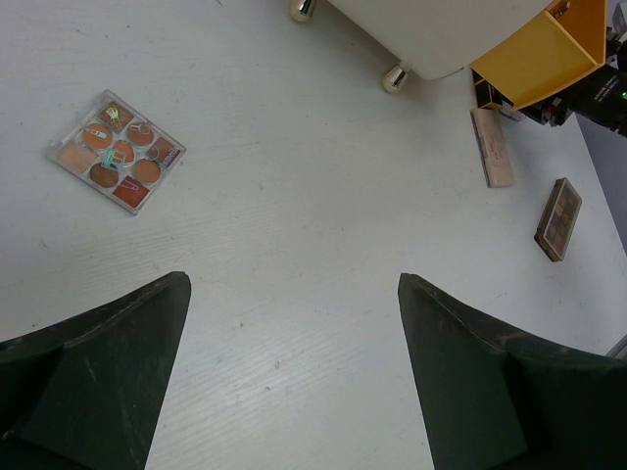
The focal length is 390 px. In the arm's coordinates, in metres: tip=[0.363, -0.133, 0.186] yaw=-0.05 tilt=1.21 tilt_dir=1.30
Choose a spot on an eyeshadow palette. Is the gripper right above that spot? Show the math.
Eyeshadow palette: at (116, 151)
Where the gripper would land: (192, 311)
Gap right in the picture ≈ -0.067 m
Gap up in the picture ≈ 0.114 m
Picture right, in the arm's axes = (cos(yaw), sin(yaw)) = (cos(-0.05), sin(-0.05)) = (0.999, -0.050)
Picture up, in the arm's axes = (-sin(yaw), cos(yaw)) = (0.050, 0.999)
Move = gap right × picture right + gap up × picture up = -0.067 × (0.999, -0.050) + 0.114 × (0.050, 0.999) = (-0.061, 0.117) m
Target = tip + move = (0.363, -0.133) + (-0.061, 0.117) = (0.302, -0.016) m
Distance to move = √((-0.061)² + 0.117²) = 0.132 m
Lined up (within 0.02 m)? 0.132 ≥ 0.02, so no
